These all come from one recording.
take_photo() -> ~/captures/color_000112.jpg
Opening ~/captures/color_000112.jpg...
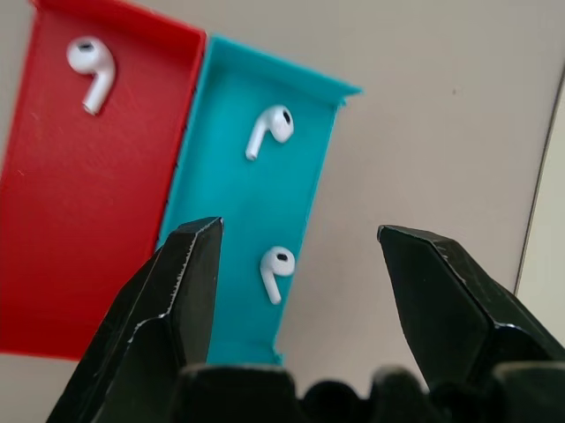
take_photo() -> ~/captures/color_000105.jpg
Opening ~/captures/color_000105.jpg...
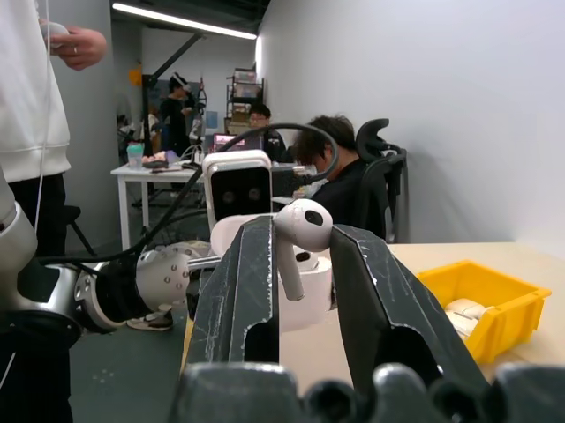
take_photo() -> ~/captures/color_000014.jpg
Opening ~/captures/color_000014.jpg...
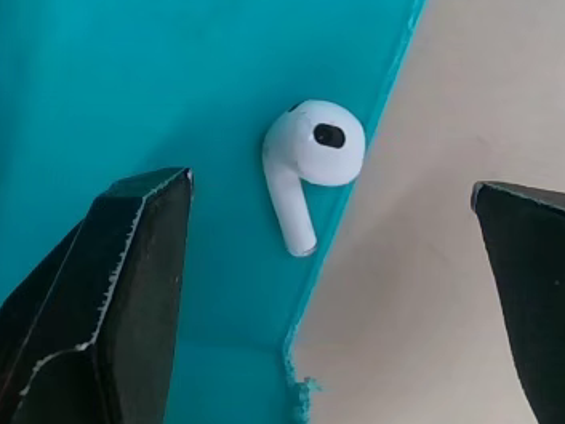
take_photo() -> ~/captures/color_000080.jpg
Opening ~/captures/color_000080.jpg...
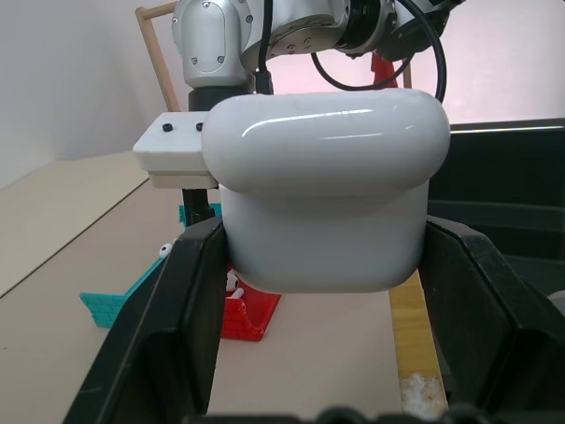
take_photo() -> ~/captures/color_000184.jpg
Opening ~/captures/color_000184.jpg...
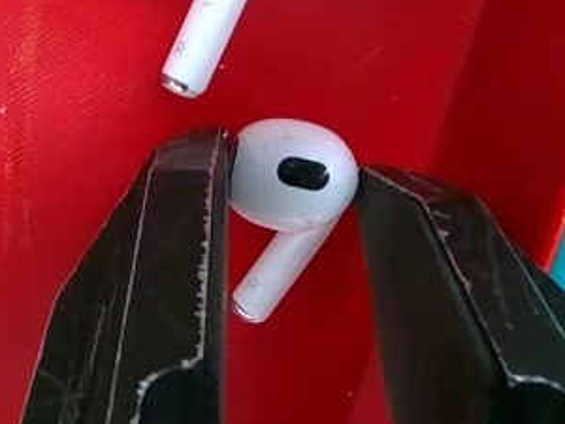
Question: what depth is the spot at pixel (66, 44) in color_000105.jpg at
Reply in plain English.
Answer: In camera coordinates, the spot at pixel (66, 44) in color_000105.jpg has a depth of 0.726 m.

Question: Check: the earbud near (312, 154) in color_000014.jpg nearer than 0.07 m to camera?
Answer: no

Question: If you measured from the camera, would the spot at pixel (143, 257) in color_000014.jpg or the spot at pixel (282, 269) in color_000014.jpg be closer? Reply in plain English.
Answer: Between the spot at pixel (143, 257) in color_000014.jpg and the spot at pixel (282, 269) in color_000014.jpg, the one more in the foreground is the spot at pixel (143, 257) in color_000014.jpg.

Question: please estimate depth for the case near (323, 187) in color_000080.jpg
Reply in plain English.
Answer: The case near (323, 187) in color_000080.jpg sits 0.075 m from the camera.

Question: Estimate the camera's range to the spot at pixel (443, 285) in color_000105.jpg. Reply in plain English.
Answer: Along the camera's viewing axis, the spot at pixel (443, 285) in color_000105.jpg is 0.525 m out.

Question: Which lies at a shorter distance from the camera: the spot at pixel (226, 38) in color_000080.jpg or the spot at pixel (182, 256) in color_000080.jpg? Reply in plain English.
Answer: Of the spot at pixel (226, 38) in color_000080.jpg and the spot at pixel (182, 256) in color_000080.jpg, the one in front from the camera's view is the spot at pixel (182, 256) in color_000080.jpg.

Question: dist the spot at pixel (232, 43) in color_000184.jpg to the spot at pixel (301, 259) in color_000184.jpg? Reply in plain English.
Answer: The spot at pixel (232, 43) in color_000184.jpg and the spot at pixel (301, 259) in color_000184.jpg are 0.033 m apart.

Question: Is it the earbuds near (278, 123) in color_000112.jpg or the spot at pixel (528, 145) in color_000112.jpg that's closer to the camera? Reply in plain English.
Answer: Weighing the earbuds near (278, 123) in color_000112.jpg against the spot at pixel (528, 145) in color_000112.jpg for camera distance, the nearer is the earbuds near (278, 123) in color_000112.jpg.

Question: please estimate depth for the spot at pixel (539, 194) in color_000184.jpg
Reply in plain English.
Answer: The distance between the lens and the spot at pixel (539, 194) in color_000184.jpg is 0.093 m.

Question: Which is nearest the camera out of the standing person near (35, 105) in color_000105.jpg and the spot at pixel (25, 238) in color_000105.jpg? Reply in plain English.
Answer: Of the standing person near (35, 105) in color_000105.jpg and the spot at pixel (25, 238) in color_000105.jpg, the shallower in depth is the spot at pixel (25, 238) in color_000105.jpg.

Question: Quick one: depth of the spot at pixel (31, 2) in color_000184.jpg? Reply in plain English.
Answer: The spot at pixel (31, 2) in color_000184.jpg sits 0.094 m from the camera.

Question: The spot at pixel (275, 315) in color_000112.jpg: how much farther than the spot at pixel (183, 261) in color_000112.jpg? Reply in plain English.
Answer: Behind the spot at pixel (183, 261) in color_000112.jpg, at a greater camera distance, sits the spot at pixel (275, 315) in color_000112.jpg, by 0.129 m.

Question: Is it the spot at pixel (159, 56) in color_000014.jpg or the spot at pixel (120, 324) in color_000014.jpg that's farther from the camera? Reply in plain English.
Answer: In terms of distance to the camera, between the spot at pixel (159, 56) in color_000014.jpg and the spot at pixel (120, 324) in color_000014.jpg the larger belongs to the spot at pixel (159, 56) in color_000014.jpg.

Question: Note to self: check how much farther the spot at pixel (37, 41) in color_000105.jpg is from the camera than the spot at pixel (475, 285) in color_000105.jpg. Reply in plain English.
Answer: The extra depth of the spot at pixel (37, 41) in color_000105.jpg over the spot at pixel (475, 285) in color_000105.jpg is 0.122 m.

